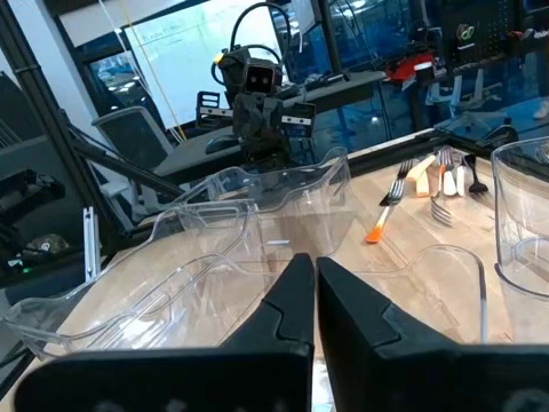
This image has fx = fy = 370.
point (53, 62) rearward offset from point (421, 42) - 0.47 meters.
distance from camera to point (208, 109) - 0.58 meters.
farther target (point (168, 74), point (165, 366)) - Point (168, 74).
